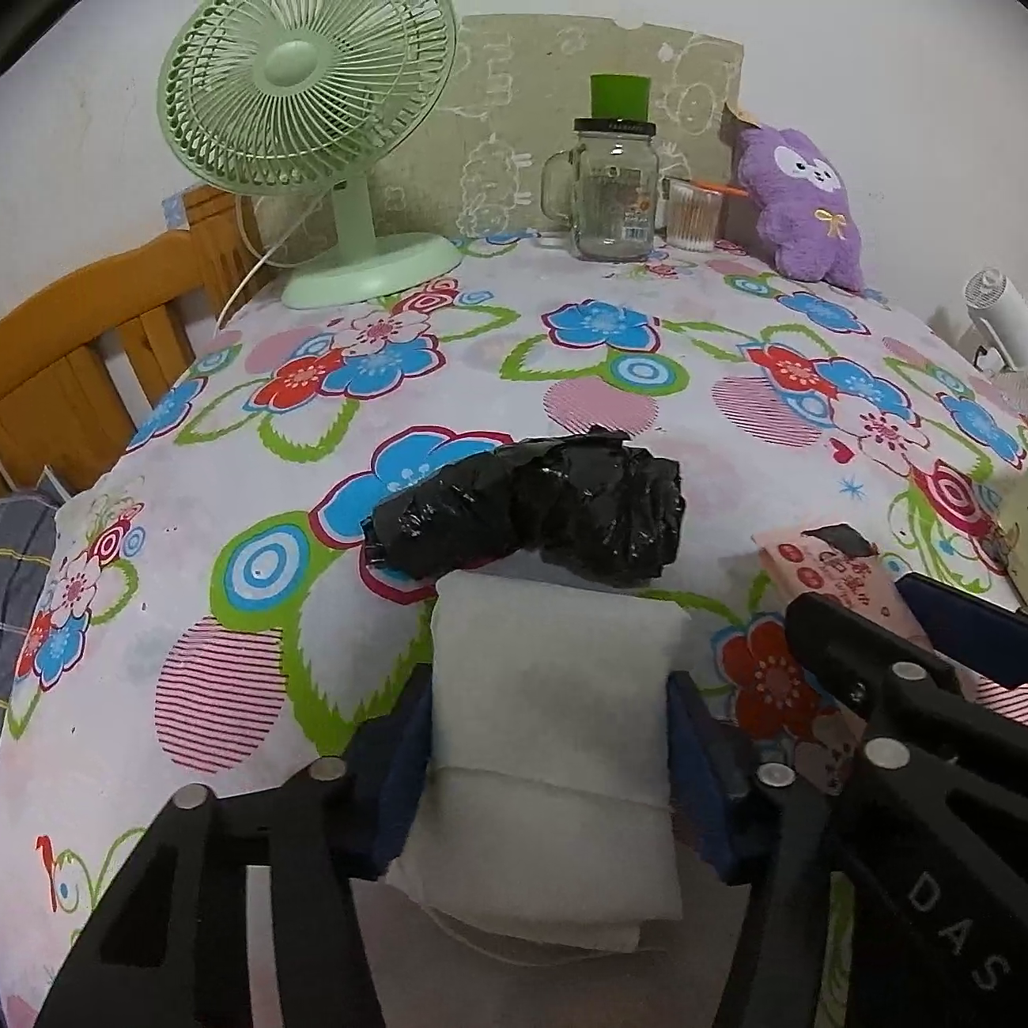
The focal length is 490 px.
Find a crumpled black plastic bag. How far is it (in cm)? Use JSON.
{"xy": [544, 507], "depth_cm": 13.7}
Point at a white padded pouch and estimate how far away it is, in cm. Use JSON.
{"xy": [548, 697], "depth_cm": 10.7}
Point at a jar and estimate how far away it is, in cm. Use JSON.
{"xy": [615, 198], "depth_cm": 33.4}
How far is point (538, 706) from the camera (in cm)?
10.6
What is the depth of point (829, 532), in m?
0.14
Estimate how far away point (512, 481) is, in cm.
13.3
